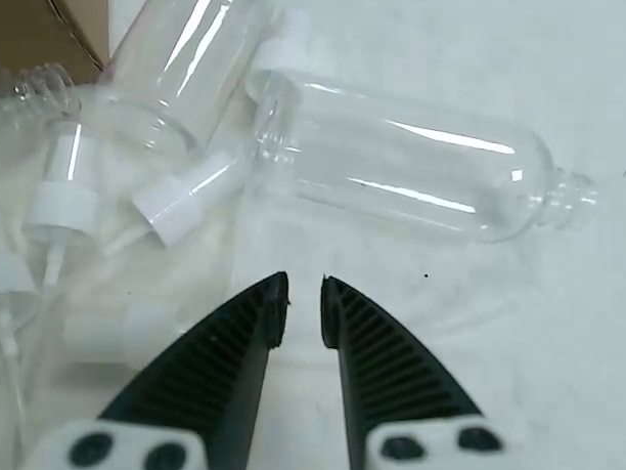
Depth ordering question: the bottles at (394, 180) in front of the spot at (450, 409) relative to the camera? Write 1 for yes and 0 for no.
0
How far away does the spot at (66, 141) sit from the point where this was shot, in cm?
18.5
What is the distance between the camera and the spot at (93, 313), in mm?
171
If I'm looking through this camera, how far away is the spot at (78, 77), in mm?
198
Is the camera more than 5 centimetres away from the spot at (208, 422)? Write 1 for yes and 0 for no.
1
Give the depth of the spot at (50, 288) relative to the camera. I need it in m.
0.174
